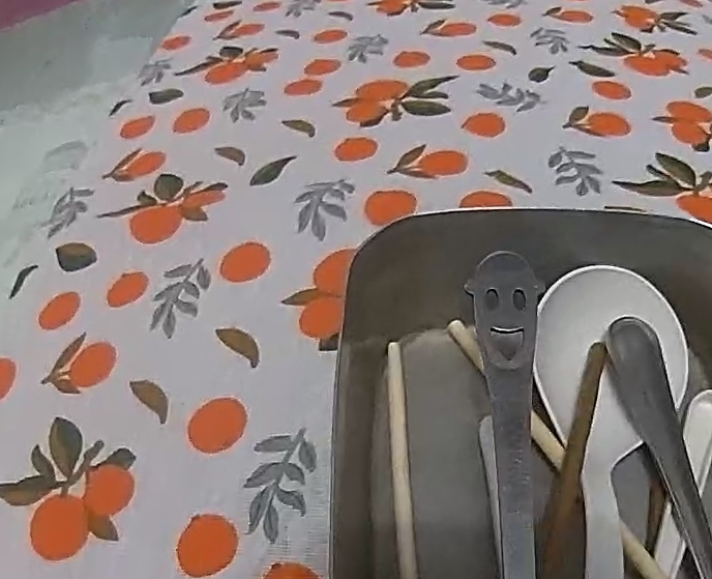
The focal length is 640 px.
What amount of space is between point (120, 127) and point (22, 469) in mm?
213

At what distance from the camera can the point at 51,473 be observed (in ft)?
0.69

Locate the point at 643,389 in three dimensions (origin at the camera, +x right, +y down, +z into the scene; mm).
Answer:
(88, 29, 180)

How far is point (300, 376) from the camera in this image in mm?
220

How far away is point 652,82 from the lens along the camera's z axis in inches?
12.97

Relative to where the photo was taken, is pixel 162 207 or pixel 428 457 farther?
pixel 162 207

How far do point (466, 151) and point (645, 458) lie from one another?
0.559 ft

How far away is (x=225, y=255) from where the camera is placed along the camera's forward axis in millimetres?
266

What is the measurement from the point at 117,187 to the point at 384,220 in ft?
0.49

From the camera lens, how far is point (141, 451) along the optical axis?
211mm

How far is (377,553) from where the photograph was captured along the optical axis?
171 millimetres

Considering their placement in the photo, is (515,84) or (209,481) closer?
(209,481)

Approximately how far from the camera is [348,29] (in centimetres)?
39.7

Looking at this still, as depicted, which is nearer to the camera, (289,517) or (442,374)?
(289,517)

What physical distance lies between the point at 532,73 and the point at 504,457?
26.8 centimetres

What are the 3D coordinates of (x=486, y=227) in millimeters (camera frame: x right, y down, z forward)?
(38, -19, 187)

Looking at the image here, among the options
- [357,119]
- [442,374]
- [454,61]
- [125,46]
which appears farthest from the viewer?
[125,46]

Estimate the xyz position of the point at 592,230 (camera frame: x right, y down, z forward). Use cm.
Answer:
(6.9, -2.0, 18.3)

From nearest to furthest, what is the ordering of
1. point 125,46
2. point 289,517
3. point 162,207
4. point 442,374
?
1. point 289,517
2. point 442,374
3. point 162,207
4. point 125,46

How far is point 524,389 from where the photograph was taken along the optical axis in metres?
0.14

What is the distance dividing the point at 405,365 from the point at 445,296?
2.7 centimetres

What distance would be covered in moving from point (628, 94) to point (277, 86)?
0.19 m

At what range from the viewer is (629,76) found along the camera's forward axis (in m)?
0.33
